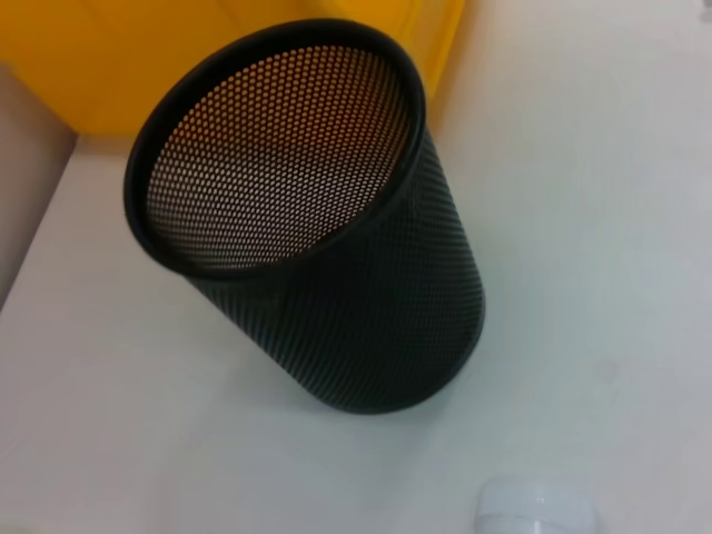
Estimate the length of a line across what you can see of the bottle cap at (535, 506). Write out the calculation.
Physical size ~ 3.4 cm
Opposite edges: (476, 506), (592, 506)
Size in the image = 592 - 476 = 116 px
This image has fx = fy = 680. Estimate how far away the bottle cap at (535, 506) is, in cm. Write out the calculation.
Depth = focal length * physical size / size in the image = 680 * 3.4 / 116 = 19.9 cm
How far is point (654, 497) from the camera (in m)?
0.197
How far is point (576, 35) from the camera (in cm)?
29.6
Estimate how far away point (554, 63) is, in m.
0.292
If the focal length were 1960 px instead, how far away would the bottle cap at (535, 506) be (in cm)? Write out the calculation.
Depth = focal length * physical size / size in the image = 1960 * 3.4 / 116 = 57.4 cm
